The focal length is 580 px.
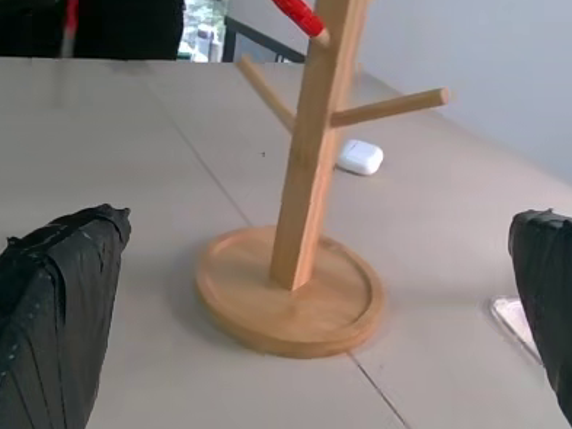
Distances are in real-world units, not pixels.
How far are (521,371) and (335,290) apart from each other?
126mm

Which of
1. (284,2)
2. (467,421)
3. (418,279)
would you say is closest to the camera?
(284,2)

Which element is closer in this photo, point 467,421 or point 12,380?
point 12,380

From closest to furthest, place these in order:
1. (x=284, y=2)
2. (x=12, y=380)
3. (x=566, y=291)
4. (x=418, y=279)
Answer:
(x=12, y=380)
(x=566, y=291)
(x=284, y=2)
(x=418, y=279)

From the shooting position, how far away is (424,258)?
1.550ft

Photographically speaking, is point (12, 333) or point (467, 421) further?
point (467, 421)

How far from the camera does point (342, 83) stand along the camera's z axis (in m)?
0.31

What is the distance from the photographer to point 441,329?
1.296ft

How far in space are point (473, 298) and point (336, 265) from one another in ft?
0.34

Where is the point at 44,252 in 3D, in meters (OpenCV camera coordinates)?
(-0.032, 0.005, 0.075)

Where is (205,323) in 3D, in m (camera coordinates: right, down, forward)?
(-0.051, 0.069, 0.366)

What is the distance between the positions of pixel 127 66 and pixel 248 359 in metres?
0.60

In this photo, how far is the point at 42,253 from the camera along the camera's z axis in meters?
0.07

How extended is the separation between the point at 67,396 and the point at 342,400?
270mm

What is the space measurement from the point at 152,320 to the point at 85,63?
0.56 meters

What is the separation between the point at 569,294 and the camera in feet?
0.28

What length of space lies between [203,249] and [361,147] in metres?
0.24

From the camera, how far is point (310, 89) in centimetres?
31.6

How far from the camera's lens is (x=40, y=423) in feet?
0.22

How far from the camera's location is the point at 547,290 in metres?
0.09

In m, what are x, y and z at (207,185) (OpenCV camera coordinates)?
(-0.073, -0.027, 0.526)

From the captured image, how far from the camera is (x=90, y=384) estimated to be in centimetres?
8.6

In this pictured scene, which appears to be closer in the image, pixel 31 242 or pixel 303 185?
pixel 31 242
